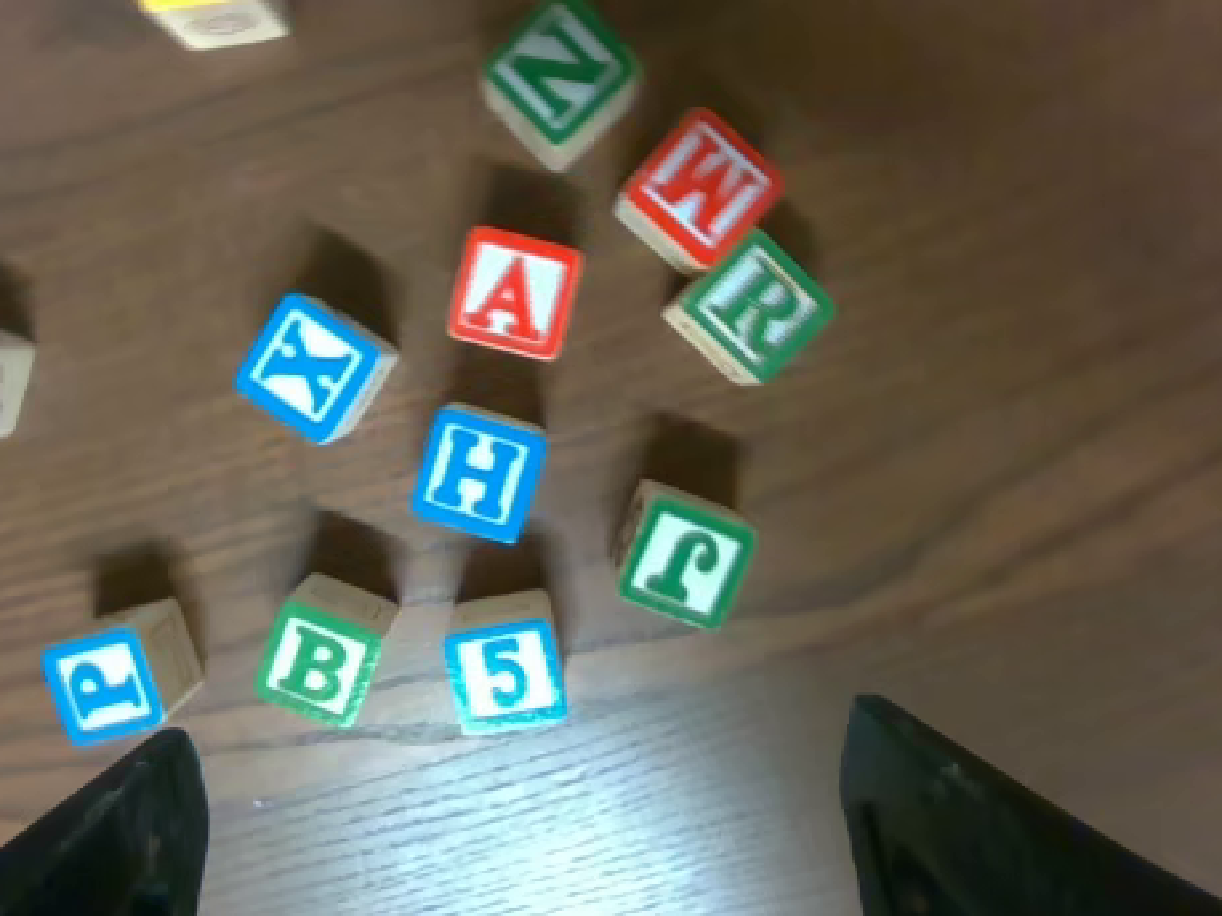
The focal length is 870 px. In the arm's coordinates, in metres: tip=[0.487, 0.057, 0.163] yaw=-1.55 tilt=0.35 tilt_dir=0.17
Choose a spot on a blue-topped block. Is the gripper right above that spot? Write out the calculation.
Blue-topped block: pixel (475, 488)
Spot straight below the gripper: (533, 545)
Offset right in the image ≈ -0.015 m
Offset up in the image ≈ 0.020 m
Image right, in the arm's axes = (cos(yaw), sin(yaw)) = (cos(-1.55), sin(-1.55)) = (0.021, -1.000)
Image up, in the arm's axes = (-sin(yaw), cos(yaw)) = (1.000, 0.021)
Move = offset right × image right + offset up × image up = -0.015 × (0.021, -1.000) + 0.020 × (1.000, 0.021) = (0.020, 0.015) m
Goal = tip + move = (0.487, 0.057) + (0.020, 0.015) = (0.507, 0.072) m
Length of the move = √(0.020² + 0.015²) = 0.025 m
Lined up (within 0.02 m)? 0.025 ≥ 0.02, so no
